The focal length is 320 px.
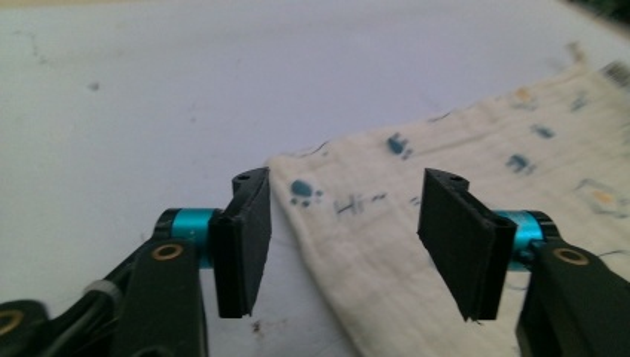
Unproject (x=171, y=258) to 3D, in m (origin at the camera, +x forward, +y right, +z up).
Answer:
(0.065, -0.029, -0.016)

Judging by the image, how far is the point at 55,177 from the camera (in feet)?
0.46

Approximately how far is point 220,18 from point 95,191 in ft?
0.55

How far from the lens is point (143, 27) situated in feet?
0.72

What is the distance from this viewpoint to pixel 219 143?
166 millimetres

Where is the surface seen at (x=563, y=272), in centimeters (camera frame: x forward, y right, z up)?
(6.0, 4.7, -1.8)

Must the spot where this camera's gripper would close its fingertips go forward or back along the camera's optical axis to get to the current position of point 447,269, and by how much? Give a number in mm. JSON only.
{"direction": "back", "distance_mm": 26}

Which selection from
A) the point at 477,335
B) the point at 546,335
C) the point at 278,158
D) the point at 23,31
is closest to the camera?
the point at 546,335

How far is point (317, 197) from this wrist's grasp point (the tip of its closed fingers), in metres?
0.04

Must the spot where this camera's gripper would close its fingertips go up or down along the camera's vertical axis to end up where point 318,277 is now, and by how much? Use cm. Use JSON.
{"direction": "down", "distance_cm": 3.3}

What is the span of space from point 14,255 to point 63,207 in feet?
0.07

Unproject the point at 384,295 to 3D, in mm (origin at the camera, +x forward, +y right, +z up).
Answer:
(133, 28, -48)

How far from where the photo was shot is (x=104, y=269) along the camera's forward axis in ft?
0.39

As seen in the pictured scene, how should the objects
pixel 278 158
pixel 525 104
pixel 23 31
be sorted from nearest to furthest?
1. pixel 278 158
2. pixel 23 31
3. pixel 525 104

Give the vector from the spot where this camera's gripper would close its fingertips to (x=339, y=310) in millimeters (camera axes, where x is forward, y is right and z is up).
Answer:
(12, 0, -44)

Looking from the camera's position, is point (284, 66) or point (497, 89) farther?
point (497, 89)

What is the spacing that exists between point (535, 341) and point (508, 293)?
7.9 cm

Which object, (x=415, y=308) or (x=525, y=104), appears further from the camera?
(x=525, y=104)

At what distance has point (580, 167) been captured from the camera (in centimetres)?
21.1

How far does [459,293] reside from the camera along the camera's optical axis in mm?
81

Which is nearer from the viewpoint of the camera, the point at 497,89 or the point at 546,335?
the point at 546,335

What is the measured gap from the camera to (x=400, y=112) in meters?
0.21

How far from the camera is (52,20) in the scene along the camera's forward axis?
0.21 metres

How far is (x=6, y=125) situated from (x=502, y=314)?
9.43 inches

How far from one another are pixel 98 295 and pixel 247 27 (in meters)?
0.23

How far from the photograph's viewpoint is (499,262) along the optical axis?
0.230 feet
